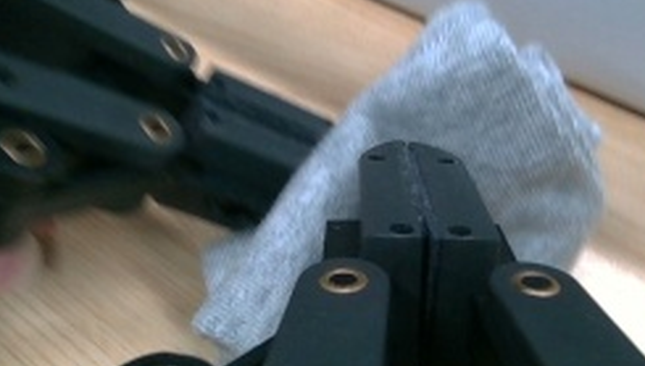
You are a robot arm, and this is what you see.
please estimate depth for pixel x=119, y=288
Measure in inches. I'd estimate 5.5 in.
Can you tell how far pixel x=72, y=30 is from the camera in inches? The depth is 4.4 in.
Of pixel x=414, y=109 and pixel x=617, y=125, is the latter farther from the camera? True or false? True
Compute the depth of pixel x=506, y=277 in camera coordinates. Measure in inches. It's roughly 2.7 in from the lens.
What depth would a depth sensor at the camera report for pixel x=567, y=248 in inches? It's 4.1 in away.
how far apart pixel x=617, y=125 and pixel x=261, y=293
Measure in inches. ~4.5 in
